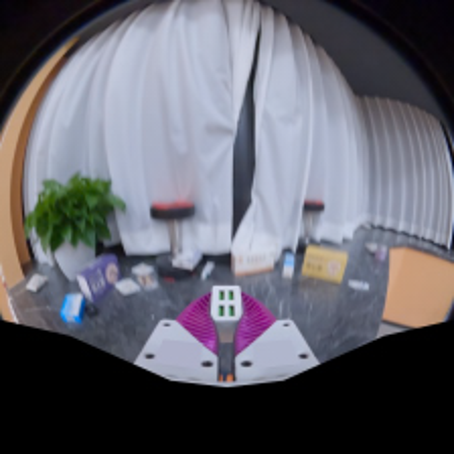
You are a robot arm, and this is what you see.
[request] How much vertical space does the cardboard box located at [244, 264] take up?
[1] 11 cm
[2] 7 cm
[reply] [2] 7 cm
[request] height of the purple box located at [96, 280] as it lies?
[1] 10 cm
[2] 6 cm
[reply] [1] 10 cm
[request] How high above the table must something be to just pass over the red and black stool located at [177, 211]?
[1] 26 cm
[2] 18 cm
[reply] [1] 26 cm
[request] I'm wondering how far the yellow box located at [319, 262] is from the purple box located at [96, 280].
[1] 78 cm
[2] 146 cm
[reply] [1] 78 cm
